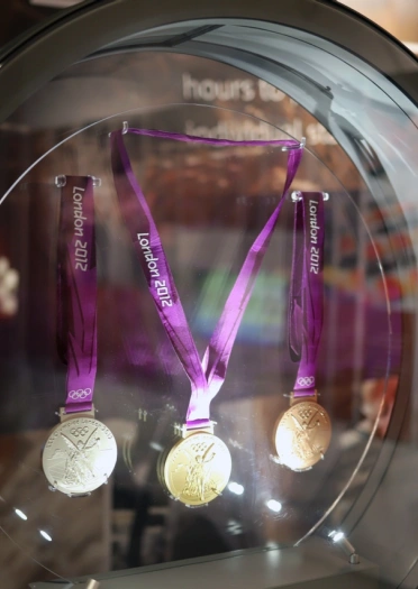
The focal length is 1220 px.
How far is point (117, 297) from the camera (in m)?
1.34
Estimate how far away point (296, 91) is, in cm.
141.7
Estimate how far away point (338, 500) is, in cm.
150.7
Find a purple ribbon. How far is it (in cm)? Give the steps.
Pixel: (164, 278)
Edge pixels: (171, 132), (209, 422)
Size in pixels = sqrt((209 - 171)^2 + (422 - 132)^2) = 292 px
True size ≈ 33.0 cm
Distance = focal length * true size / size in pixels = 1220 * 33.0 / 292 = 137.9 cm
